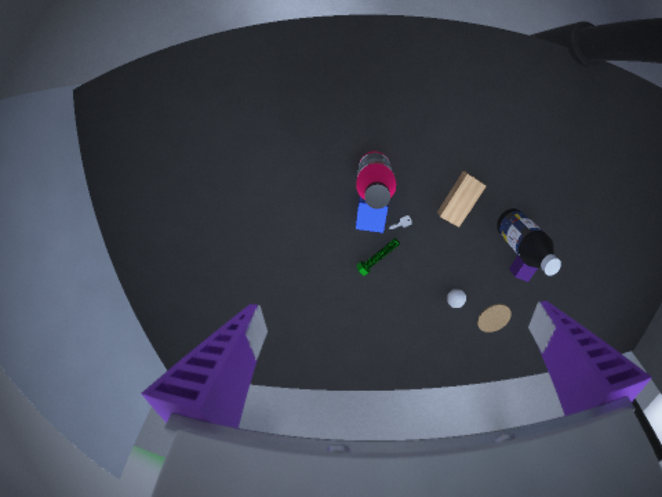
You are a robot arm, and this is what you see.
What distance is the key seen at x=402, y=222 from the camera at? A rough figure will do. Answer: 515 millimetres
am i right that the ball seen at x=457, y=298 is further from camera than the block seen at x=461, y=199 Answer: yes
closer to camera: the bottle seen at x=377, y=176 or point x=255, y=200? Answer: the bottle seen at x=377, y=176
How much distance separates the camera from the cube seen at x=370, y=217? A rough figure will do. Answer: 472 millimetres
Point x=131, y=423 vs the bolt seen at x=377, y=257: is the first one nearer the camera? Answer: no
